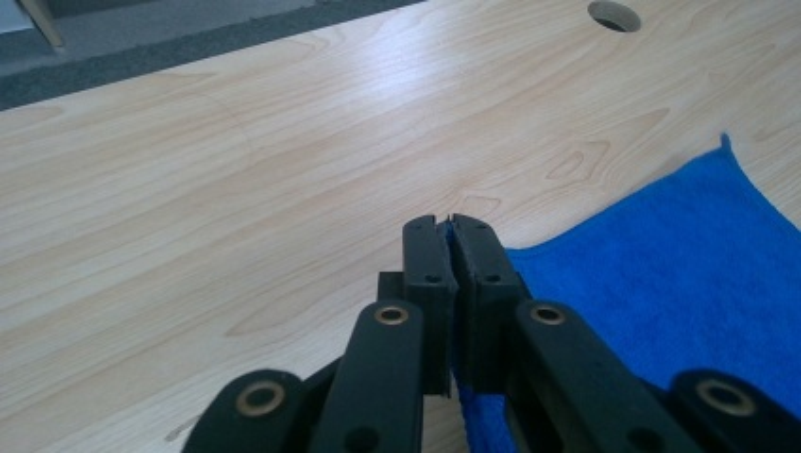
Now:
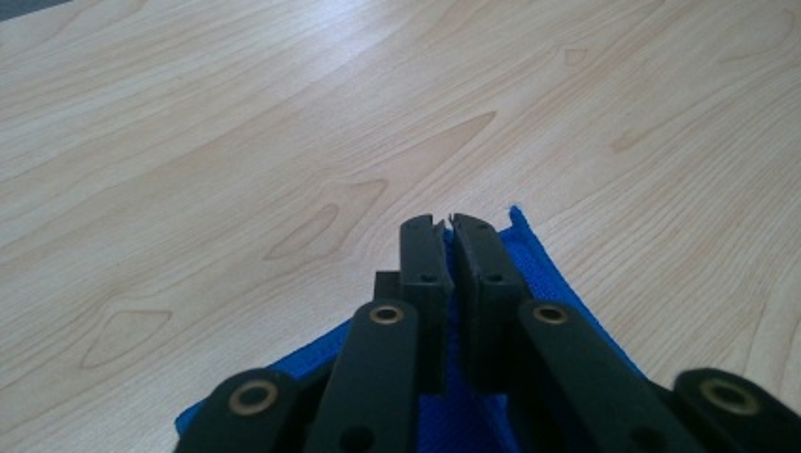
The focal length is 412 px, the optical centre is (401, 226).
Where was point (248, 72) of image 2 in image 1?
[501, 68]
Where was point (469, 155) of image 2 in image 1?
[657, 133]
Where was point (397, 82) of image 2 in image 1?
[599, 83]
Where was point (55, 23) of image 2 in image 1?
[372, 27]
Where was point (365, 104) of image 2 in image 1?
[582, 95]
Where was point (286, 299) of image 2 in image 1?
[565, 201]
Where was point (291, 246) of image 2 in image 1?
[560, 173]
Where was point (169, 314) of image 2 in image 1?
[498, 201]
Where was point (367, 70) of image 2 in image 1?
[578, 74]
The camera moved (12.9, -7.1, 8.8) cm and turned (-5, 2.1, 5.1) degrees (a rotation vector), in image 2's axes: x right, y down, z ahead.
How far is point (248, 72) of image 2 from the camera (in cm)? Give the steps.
In image 1: (501, 68)
Lens distortion: small
Corrected for the turn = (501, 68) rotated by (5, -2.1, -5.1) degrees = (472, 19)
Disparity in x = 472 - 248 = 224 px
Pixels from centre = 472 - 401 = 71 px
Depth = (focal length * move right - pixels from centre * move ahead) / disparity = (412 * 12.9 - 71 * 8.8) / 224 = (5314.8 - 624.8) / 224 = 4690 / 224 = 20.9 cm
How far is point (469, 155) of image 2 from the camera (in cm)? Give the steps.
In image 1: (657, 133)
Lens distortion: small
Corrected for the turn = (657, 133) rotated by (5, -2.1, -5.1) degrees = (632, 75)
Disparity in x = 632 - 469 = 163 px
Pixels from centre = 632 - 401 = 231 px
Depth = (focal length * move right - pixels from centre * move ahead) / disparity = (412 * 12.9 - 231 * 8.8) / 163 = (5314.8 - 2032.8) / 163 = 3282 / 163 = 20.1 cm
